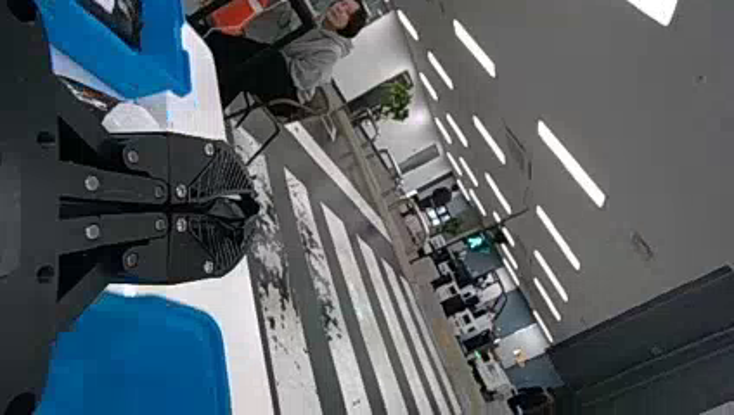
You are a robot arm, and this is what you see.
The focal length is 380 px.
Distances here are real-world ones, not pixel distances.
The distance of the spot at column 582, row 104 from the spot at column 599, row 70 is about 0.6 m.
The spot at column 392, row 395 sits 3.2 m from the camera.
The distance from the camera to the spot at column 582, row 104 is 3.5 m.
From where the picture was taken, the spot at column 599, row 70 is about 3.0 m away.
